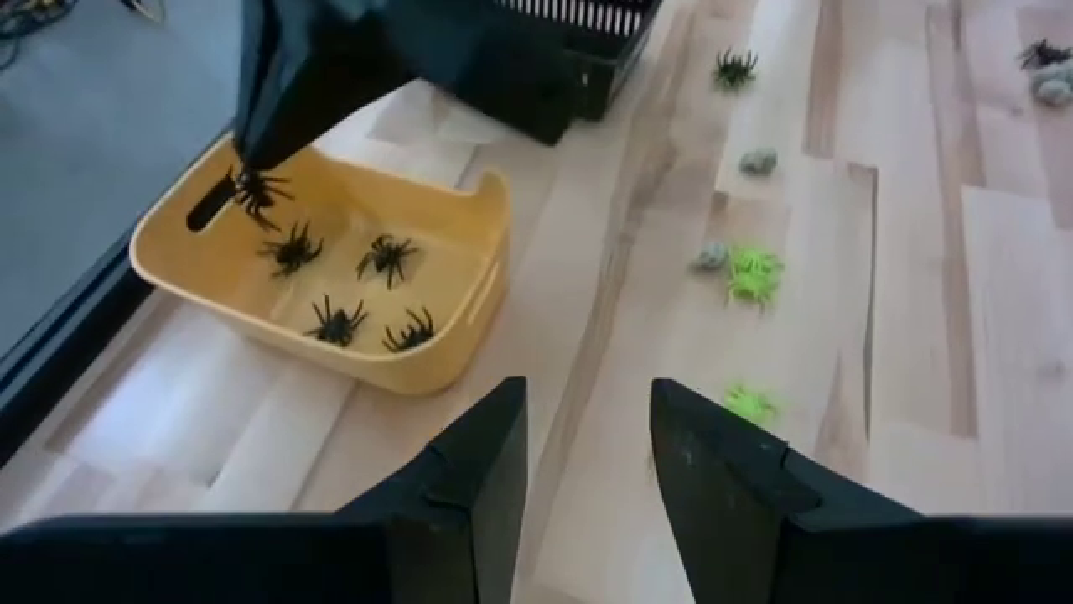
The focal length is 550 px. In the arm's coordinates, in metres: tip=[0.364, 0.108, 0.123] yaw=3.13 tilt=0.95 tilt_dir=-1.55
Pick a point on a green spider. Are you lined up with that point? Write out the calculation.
Green spider: at (746, 401)
Spot straight below the gripper: (584, 539)
Offset right in the image ≈ 0.074 m
Offset up in the image ≈ 0.055 m
Image right, in the arm's axes = (cos(yaw), sin(yaw)) = (cos(3.13), sin(3.13)) = (-1.000, 0.012)
Image up, in the arm's axes = (-sin(yaw), cos(yaw)) = (-0.012, -1.000)
Move = offset right × image right + offset up × image up = 0.074 × (-1.000, 0.012) + 0.055 × (-0.012, -1.000) = (-0.075, -0.054) m
Goal = tip + move = (0.364, 0.108) + (-0.075, -0.054) = (0.289, 0.054) m
Distance to move = √((-0.075)² + (-0.054)²) = 0.092 m
Lined up (within 0.02 m)? 0.092 ≥ 0.02, so no
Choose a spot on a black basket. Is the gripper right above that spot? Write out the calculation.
Black basket: at (601, 27)
Spot straight below the gripper: (584, 539)
Offset right in the image ≈ 0.027 m
Offset up in the image ≈ 0.329 m
Image right, in the arm's axes = (cos(yaw), sin(yaw)) = (cos(3.13), sin(3.13)) = (-1.000, 0.012)
Image up, in the arm's axes = (-sin(yaw), cos(yaw)) = (-0.012, -1.000)
Move = offset right × image right + offset up × image up = 0.027 × (-1.000, 0.012) + 0.329 × (-0.012, -1.000) = (-0.031, -0.329) m
Goal = tip + move = (0.364, 0.108) + (-0.031, -0.329) = (0.333, -0.221) m
Distance to move = √((-0.031)² + (-0.329)²) = 0.330 m
Lined up (within 0.02 m)? 0.330 ≥ 0.02, so no
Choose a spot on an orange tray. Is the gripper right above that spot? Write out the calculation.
Orange tray: at (356, 202)
Spot straight below the gripper: (584, 539)
Offset right in the image ≈ -0.116 m
Offset up in the image ≈ 0.169 m
Image right, in the arm's axes = (cos(yaw), sin(yaw)) = (cos(3.13), sin(3.13)) = (-1.000, 0.012)
Image up, in the arm's axes = (-sin(yaw), cos(yaw)) = (-0.012, -1.000)
Move = offset right × image right + offset up × image up = -0.116 × (-1.000, 0.012) + 0.169 × (-0.012, -1.000) = (0.114, -0.170) m
Goal = tip + move = (0.364, 0.108) + (0.114, -0.170) = (0.478, -0.062) m
Distance to move = √(0.114² + (-0.170)²) = 0.205 m
Lined up (within 0.02 m)? 0.205 ≥ 0.02, so no
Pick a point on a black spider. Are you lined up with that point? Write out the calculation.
Black spider: at (341, 324)
Spot straight below the gripper: (584, 539)
Offset right in the image ≈ -0.114 m
Offset up in the image ≈ 0.098 m
Image right, in the arm's axes = (cos(yaw), sin(yaw)) = (cos(3.13), sin(3.13)) = (-1.000, 0.012)
Image up, in the arm's axes = (-sin(yaw), cos(yaw)) = (-0.012, -1.000)
Move = offset right × image right + offset up × image up = -0.114 × (-1.000, 0.012) + 0.098 × (-0.012, -1.000) = (0.113, -0.099) m
Goal = tip + move = (0.364, 0.108) + (0.113, -0.099) = (0.477, 0.009) m
Distance to move = √(0.113² + (-0.099)²) = 0.150 m
Lined up (within 0.02 m)? 0.150 ≥ 0.02, so no
